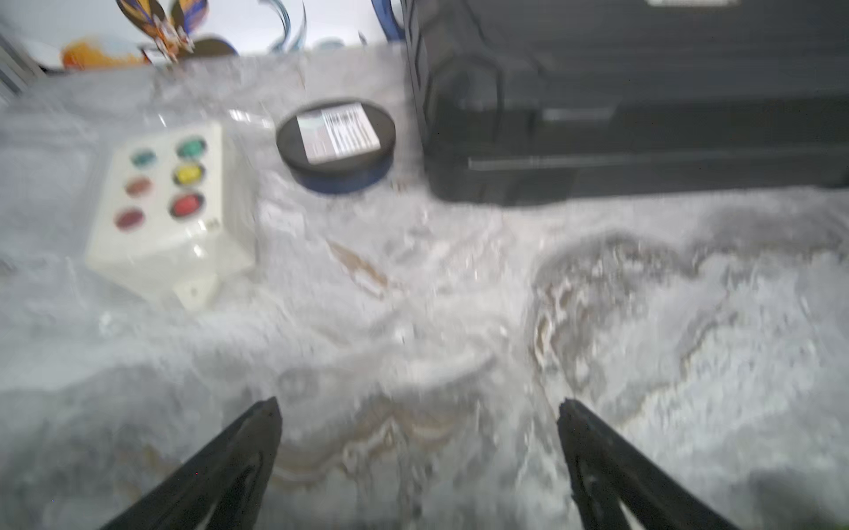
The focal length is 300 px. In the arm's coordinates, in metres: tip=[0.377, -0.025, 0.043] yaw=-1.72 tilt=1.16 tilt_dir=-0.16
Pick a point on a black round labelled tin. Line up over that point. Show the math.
Black round labelled tin: pixel (338, 137)
Spot straight below the gripper: (417, 438)
Gap right in the image ≈ -0.053 m
Gap up in the image ≈ 0.164 m
Image right, in the arm's axes = (cos(yaw), sin(yaw)) = (cos(-1.72), sin(-1.72)) = (-0.149, -0.989)
Image up, in the arm's axes = (-sin(yaw), cos(yaw)) = (0.989, -0.149)
Move = gap right * image right + gap up * image up = -0.053 * (-0.149, -0.989) + 0.164 * (0.989, -0.149) = (0.170, 0.028) m
Goal = tip + move = (0.377, -0.025) + (0.170, 0.028) = (0.547, 0.003) m
Length of the move = sqrt(0.170^2 + 0.028^2) = 0.172 m
Already lined up (within 0.02 m)? 0.172 >= 0.02, so no
